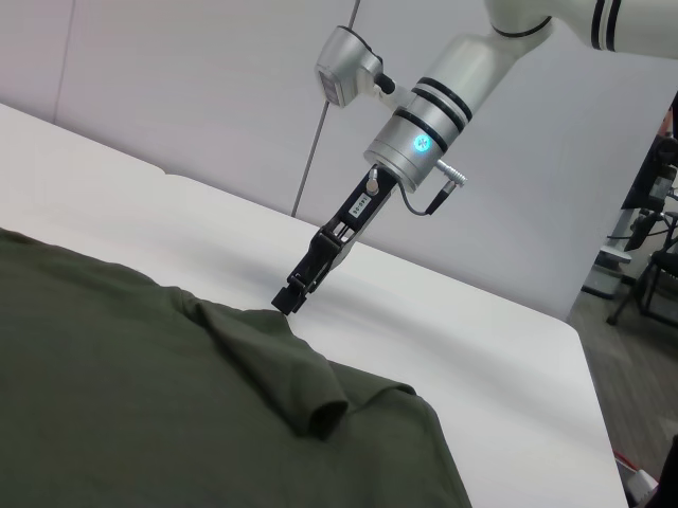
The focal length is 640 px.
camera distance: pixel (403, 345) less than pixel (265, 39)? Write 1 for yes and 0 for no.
1
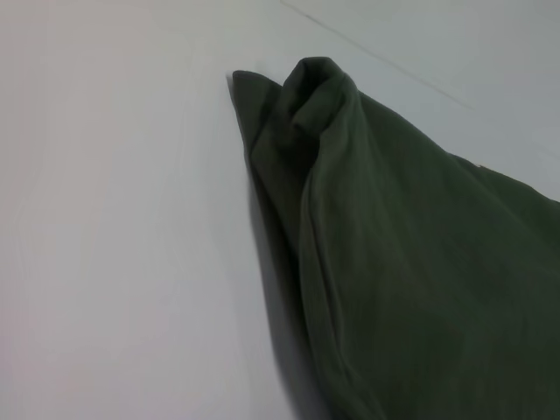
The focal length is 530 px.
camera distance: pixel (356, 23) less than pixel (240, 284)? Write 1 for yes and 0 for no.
0
